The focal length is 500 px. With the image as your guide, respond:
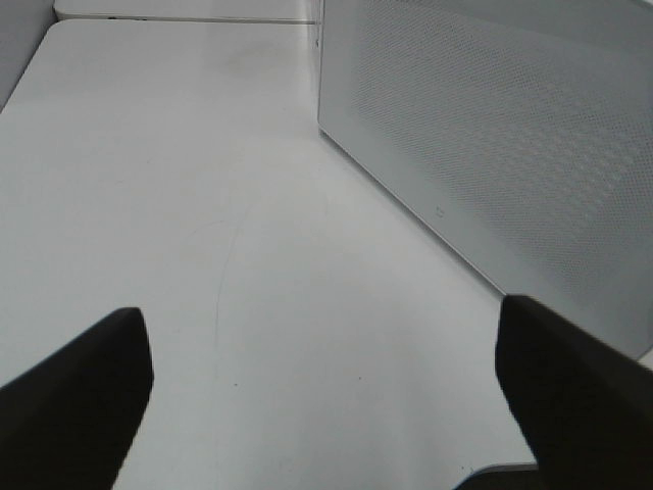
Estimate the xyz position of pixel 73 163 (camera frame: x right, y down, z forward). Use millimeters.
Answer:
(-246, -58, 499)

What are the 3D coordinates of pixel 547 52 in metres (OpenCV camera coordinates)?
(0.127, -0.097, 0.289)

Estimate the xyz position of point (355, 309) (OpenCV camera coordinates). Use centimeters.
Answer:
(2.5, 7.0, 40.2)

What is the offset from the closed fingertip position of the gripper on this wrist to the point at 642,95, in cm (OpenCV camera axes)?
(16.0, -9.6, 13.6)

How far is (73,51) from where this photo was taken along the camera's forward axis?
629 mm

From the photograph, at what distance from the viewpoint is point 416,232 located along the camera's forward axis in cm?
45.7

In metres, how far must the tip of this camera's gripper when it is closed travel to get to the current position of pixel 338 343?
0.268

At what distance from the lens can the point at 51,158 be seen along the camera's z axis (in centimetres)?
50.2

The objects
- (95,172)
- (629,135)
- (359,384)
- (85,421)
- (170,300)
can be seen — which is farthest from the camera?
(95,172)

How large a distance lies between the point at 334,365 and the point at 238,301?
0.093 m

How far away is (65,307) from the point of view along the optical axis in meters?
0.393

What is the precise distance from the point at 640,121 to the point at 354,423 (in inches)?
9.83

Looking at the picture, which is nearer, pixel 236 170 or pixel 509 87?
pixel 509 87

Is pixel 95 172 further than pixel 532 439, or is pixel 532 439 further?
pixel 95 172

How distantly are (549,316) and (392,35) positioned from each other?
325 mm

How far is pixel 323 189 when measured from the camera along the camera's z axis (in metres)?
0.489

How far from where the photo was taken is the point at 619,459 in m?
0.077

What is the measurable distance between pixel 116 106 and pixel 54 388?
0.535 metres

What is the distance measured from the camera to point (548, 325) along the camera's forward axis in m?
0.102

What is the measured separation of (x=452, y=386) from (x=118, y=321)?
1.001 feet

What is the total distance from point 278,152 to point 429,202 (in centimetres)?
17.1

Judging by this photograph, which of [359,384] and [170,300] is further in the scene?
[170,300]

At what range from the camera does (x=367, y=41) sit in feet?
1.358

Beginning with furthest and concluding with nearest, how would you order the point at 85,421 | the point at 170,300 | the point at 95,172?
1. the point at 95,172
2. the point at 170,300
3. the point at 85,421

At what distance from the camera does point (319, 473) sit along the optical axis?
1.056ft

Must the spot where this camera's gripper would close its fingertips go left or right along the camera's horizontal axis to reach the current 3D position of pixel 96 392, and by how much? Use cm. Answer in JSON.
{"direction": "left", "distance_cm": 4.3}

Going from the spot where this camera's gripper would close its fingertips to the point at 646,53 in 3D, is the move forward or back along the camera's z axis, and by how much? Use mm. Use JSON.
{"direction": "forward", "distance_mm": 126}
